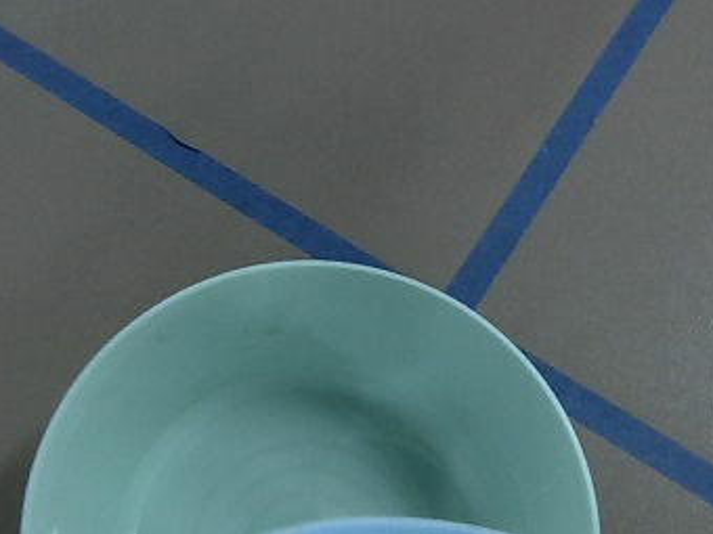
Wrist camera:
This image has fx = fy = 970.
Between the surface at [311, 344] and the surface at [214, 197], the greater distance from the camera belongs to the surface at [214, 197].
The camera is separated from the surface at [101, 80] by 11.7 inches.
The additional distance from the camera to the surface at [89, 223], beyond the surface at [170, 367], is 2.0 inches.
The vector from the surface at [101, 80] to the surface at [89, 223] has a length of 1.9 inches.
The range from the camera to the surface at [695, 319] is 10.9 inches.
